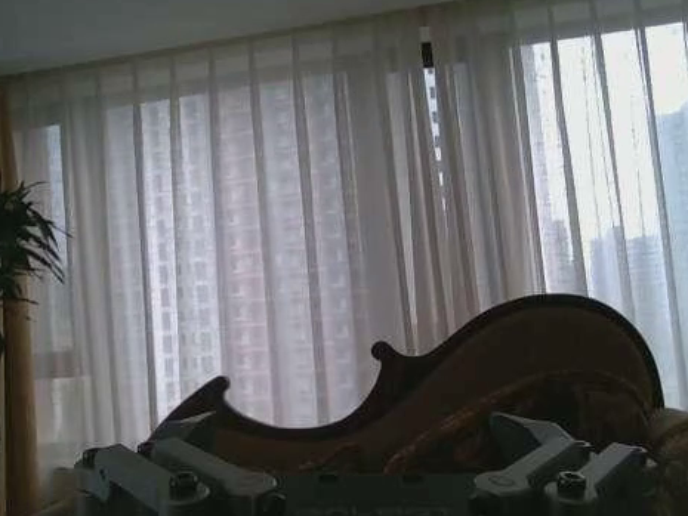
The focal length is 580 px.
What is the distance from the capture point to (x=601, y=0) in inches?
97.05

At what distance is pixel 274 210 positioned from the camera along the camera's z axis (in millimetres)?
2539

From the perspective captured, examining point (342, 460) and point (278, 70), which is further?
point (278, 70)

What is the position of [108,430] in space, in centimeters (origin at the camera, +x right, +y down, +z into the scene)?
(-106.4, 78.4, 254.6)

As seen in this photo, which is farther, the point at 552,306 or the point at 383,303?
the point at 383,303

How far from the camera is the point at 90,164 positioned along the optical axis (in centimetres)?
270.2

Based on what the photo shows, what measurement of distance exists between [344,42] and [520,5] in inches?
29.80

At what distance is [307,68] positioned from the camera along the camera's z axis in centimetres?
258.9

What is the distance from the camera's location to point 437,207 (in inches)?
97.03

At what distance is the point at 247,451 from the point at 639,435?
1.102 m

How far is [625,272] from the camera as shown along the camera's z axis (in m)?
2.324

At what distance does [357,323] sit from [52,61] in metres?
1.748

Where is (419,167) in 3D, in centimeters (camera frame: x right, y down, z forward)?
(31.9, -38.0, 248.7)

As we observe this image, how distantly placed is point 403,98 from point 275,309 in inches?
41.68

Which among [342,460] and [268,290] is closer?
[342,460]

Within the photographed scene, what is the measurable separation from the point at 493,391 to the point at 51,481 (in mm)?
2108

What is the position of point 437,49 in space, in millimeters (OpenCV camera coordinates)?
(400, -895, 2547)

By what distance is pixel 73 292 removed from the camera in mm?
2651

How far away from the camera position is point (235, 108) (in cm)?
261.5

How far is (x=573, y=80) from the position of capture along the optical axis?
245.3 cm

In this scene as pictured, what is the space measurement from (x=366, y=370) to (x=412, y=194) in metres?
0.766
